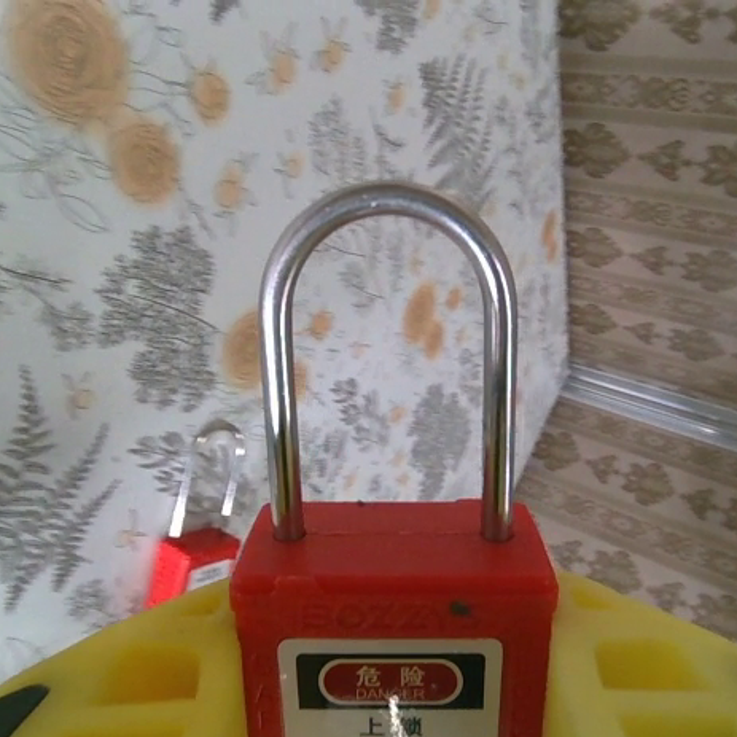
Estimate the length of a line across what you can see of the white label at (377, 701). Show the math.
Real size ~ 2.6 cm
Edge pixels: (284, 701), (499, 701)
Size in the image = 499 - 284 = 215 px
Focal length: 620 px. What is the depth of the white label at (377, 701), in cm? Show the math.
Depth = focal length * real size / size in the image = 620 * 2.6 / 215 = 7.5 cm
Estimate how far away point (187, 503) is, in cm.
29.9
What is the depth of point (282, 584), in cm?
7.2
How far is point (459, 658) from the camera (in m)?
0.072
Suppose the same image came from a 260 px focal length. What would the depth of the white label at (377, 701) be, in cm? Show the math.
Depth = focal length * real size / size in the image = 260 * 2.6 / 215 = 3.1 cm
